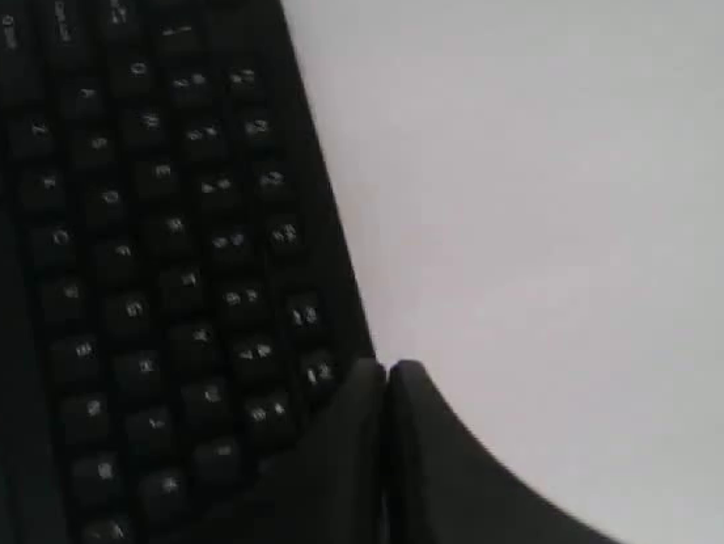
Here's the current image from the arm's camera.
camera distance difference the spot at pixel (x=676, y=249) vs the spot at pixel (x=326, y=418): 145 millimeters.
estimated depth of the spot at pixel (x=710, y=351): 233 millimeters.
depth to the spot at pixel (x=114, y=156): 221 millimeters.
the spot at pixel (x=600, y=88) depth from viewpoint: 248 millimeters.
